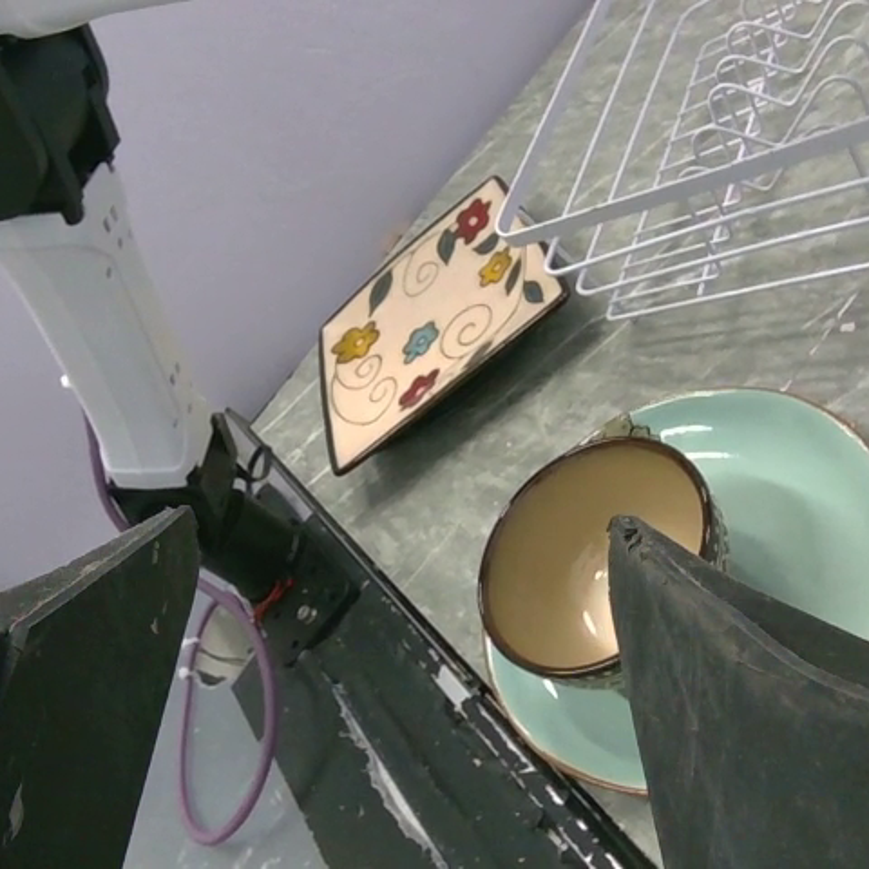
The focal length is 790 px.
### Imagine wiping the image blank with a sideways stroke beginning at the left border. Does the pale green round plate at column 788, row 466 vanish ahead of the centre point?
No.

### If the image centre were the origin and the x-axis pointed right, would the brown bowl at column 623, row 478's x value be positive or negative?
Positive.

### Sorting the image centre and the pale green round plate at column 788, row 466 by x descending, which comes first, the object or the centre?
The object.

